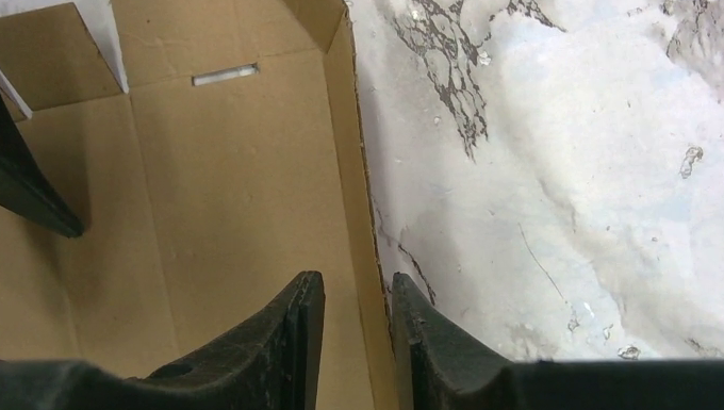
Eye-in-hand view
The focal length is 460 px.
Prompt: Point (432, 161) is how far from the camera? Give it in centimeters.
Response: About 18.7 centimeters.

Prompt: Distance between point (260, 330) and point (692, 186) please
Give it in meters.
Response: About 0.171 meters.

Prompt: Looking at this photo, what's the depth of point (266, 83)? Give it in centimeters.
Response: About 19.4 centimeters.

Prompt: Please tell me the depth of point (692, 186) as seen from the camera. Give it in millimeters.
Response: About 173 millimeters.

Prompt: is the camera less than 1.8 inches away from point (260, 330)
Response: No.

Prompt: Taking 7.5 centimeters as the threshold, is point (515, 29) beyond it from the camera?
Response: Yes.

